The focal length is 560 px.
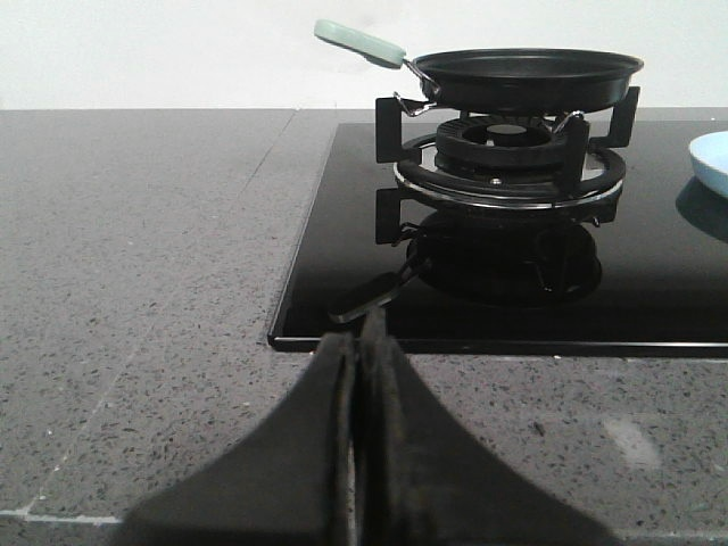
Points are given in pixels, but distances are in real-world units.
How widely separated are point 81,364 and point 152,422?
57mm

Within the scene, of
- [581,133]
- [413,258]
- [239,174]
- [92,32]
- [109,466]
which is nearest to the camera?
[109,466]

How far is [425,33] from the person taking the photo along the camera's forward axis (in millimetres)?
671

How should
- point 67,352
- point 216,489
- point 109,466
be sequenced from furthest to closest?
point 67,352 → point 109,466 → point 216,489

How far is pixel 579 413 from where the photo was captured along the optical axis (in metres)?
0.213

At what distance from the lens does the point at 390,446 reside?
3.08 inches

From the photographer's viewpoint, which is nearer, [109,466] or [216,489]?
[216,489]

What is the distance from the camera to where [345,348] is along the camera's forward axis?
0.112 metres

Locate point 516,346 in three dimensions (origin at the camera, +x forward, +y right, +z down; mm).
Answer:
(248, 67, 44)

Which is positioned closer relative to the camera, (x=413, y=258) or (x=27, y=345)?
(x=27, y=345)

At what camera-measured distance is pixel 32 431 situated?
208 millimetres

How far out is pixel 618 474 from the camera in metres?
0.187

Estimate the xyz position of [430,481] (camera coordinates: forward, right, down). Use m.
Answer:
(0.066, 0.008, 0.027)

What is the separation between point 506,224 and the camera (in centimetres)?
36.0

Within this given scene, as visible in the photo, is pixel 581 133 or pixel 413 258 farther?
pixel 581 133

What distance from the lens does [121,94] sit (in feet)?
2.340

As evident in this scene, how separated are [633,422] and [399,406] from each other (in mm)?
159

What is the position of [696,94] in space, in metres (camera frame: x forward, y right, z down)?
(0.694, 0.410, -0.189)

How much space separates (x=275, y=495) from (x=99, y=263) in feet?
1.012

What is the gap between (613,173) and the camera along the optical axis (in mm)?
418

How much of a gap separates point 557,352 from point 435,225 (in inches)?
5.42

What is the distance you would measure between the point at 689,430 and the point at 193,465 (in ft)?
0.582

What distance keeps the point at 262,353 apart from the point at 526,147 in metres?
0.253
